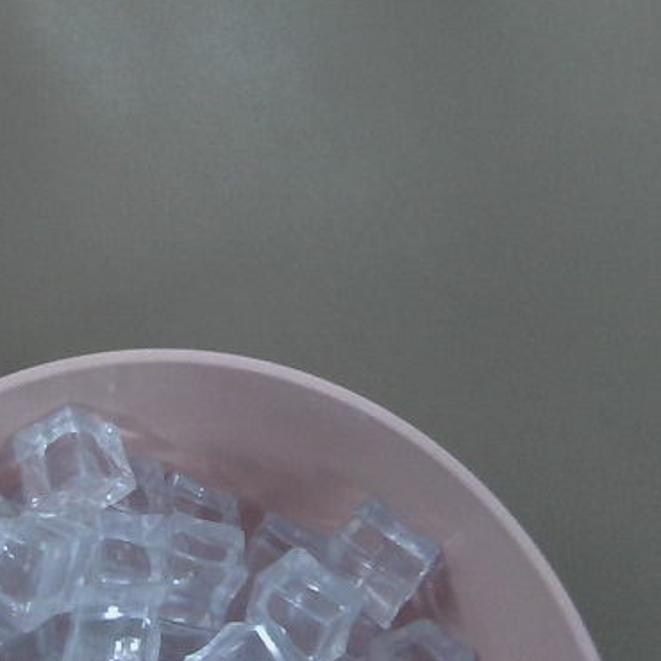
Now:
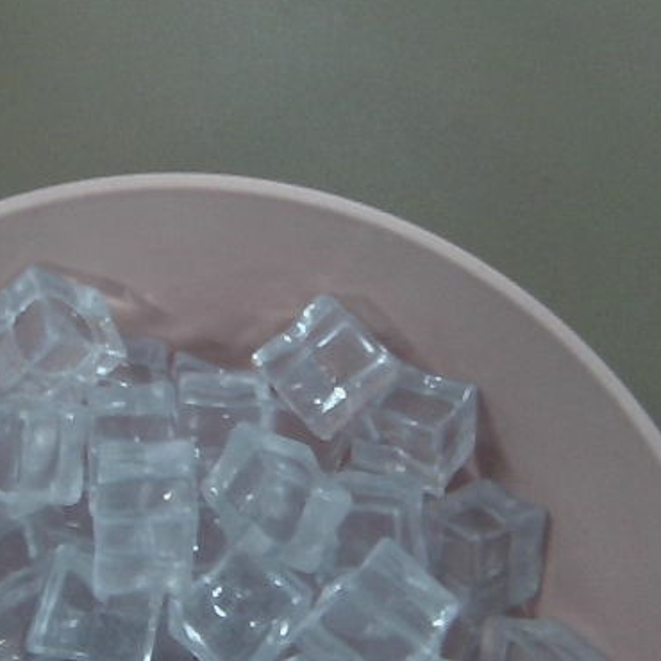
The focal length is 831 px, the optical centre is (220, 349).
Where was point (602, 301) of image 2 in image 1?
[585, 407]
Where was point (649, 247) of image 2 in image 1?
[629, 359]
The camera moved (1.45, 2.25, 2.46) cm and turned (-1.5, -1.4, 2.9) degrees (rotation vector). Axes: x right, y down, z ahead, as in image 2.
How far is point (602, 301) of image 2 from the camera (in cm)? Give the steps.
Match in image 1: (585, 407)
Lens distortion: small
Without the rotation = (585, 407) rotated by (1.5, 1.4, -2.9) degrees = (611, 366)
Shift in y = 366 − 301 = 65 px
Pixels from centre = 366 − 349 = 17 px
Depth = (focal length × move down − pixels from centre × move ahead) / shift = (831 × 2.25 − 17 × 2.46) / 65 = (1869.75 − 41.82) / 65 = 1827.93 / 65 = 28.1 cm
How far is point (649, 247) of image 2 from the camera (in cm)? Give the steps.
Match in image 1: (629, 359)
Lens distortion: small
Without the rotation = (629, 359) rotated by (1.5, 1.4, -2.9) degrees = (654, 316)
Shift in y = 316 − 247 = 69 px
Pixels from centre = 316 − 349 = -33 px
Depth = (focal length × move down − pixels from centre × move ahead) / shift = (831 × 2.25 − (-33) × 2.46) / 69 = (1869.75 − (-81.18)) / 69 = 1950.93 / 69 = 28.3 cm
